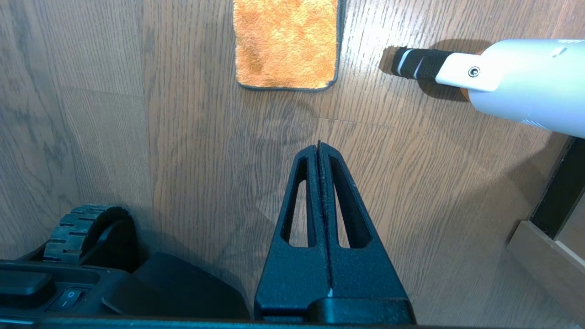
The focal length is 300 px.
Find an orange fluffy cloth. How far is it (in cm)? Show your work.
Pixel: (287, 29)
Edges: (236, 45), (338, 45)
Size in pixels = 338 - 236 = 102 px
Real size: about 13.2 cm
Depth = focal length * real size / size in pixels = 300 * 13.2 / 102 = 38.8 cm
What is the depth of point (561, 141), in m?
0.410
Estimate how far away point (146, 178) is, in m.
0.475
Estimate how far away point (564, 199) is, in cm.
41.4
